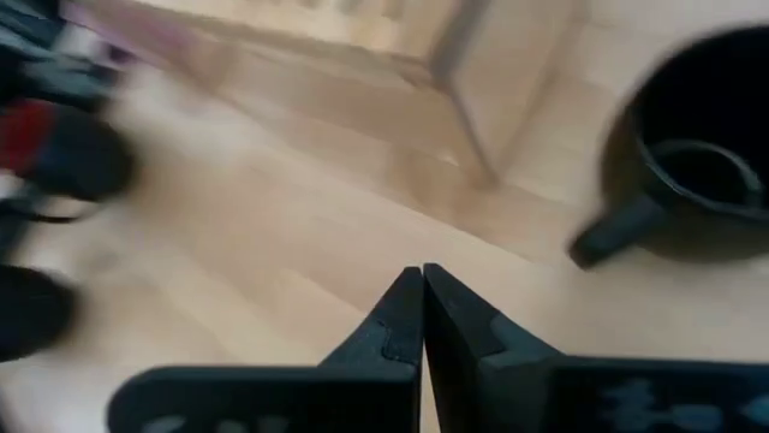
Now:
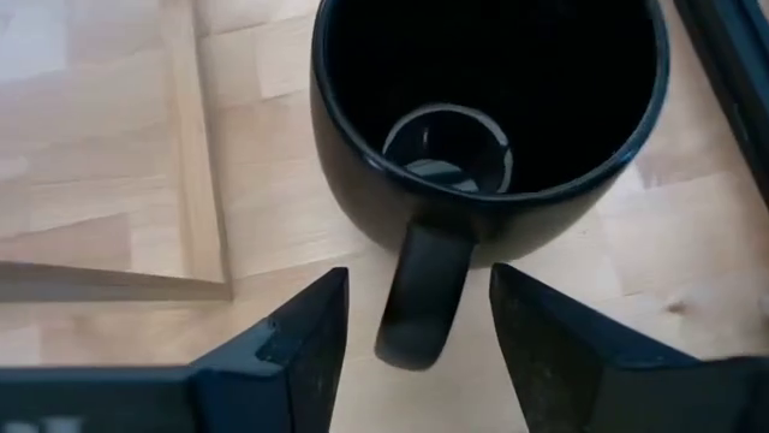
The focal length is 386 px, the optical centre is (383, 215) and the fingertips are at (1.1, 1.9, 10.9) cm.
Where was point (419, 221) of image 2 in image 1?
[645, 189]
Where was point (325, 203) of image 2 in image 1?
[580, 166]
